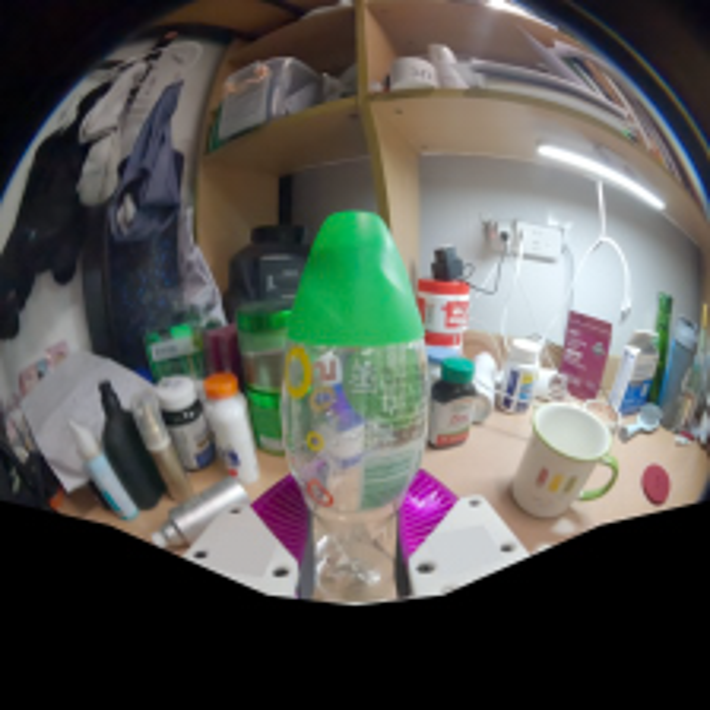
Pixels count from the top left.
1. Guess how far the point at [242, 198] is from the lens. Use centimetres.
53 centimetres.
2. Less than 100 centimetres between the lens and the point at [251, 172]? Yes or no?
Yes.
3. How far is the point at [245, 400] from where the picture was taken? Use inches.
12 inches.
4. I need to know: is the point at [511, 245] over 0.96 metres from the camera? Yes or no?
No.
